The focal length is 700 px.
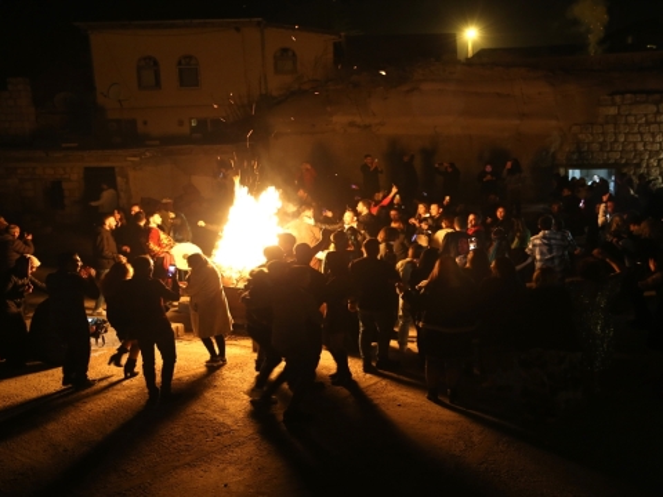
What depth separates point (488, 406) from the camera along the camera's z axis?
23.3 feet

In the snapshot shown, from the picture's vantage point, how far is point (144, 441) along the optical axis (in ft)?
22.1

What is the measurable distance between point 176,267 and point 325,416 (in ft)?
16.1

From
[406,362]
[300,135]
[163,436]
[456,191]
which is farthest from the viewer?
[300,135]

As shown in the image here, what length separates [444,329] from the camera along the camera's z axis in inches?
267

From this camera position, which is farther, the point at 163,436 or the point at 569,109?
the point at 569,109

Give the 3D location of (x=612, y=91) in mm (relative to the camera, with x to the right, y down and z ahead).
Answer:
(7766, -4332, 18950)

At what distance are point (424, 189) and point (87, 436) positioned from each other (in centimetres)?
1454

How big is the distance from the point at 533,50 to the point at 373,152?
810 inches

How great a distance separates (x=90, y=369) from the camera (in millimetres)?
8903

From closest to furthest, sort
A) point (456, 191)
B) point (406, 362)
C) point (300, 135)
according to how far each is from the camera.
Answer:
point (406, 362) → point (456, 191) → point (300, 135)

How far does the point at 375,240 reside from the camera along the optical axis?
320 inches

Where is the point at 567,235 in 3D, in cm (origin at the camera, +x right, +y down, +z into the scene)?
(320, -18, 936)

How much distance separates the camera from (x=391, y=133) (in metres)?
20.3

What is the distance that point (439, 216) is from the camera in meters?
11.9

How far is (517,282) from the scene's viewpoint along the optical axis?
6.97 metres

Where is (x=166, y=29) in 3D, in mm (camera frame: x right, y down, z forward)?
(-6250, -8312, 26876)

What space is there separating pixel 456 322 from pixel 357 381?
5.67ft

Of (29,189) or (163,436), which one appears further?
(29,189)

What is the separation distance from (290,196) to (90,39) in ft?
43.1

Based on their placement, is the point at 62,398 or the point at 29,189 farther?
the point at 29,189

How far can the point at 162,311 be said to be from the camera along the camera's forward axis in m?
7.48

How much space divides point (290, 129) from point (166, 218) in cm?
702
